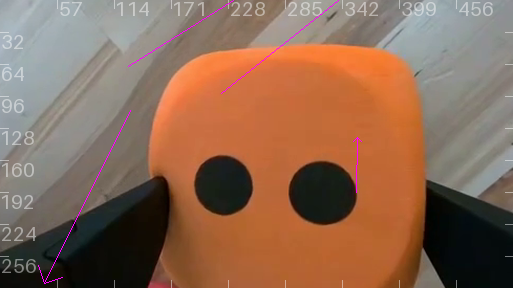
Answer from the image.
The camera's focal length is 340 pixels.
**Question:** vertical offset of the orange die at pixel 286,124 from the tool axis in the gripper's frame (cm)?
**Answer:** The orange die at pixel 286,124 is 2.7 centimetres up.

